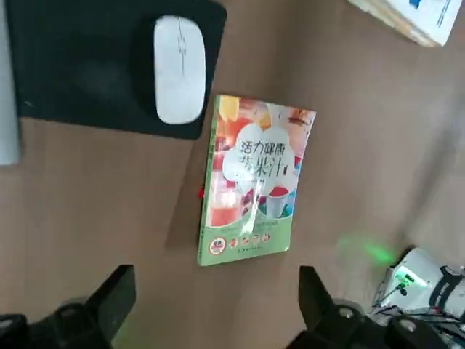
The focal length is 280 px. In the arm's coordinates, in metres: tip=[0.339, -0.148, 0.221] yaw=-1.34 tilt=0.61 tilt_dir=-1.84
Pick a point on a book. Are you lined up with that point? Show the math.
Book: at (254, 182)
Spot straight below the gripper: (128, 157)
Error right in the image ~ 0.170 m
Error up in the image ~ -0.067 m
Image right, in the arm's axes = (cos(yaw), sin(yaw)) = (cos(-1.34), sin(-1.34)) = (0.229, -0.973)
Image up, in the arm's axes = (-sin(yaw), cos(yaw)) = (0.973, 0.229)
Move = error right * image right + error up * image up = 0.170 * (0.229, -0.973) + (-0.067) * (0.973, 0.229) = (-0.026, -0.181) m
Target = tip + move = (0.339, -0.148) + (-0.026, -0.181) = (0.313, -0.329) m
Distance to move = sqrt((-0.026)**2 + (-0.181)**2) = 0.183 m
Lined up (within 0.02 m)? 0.183 >= 0.02, so no
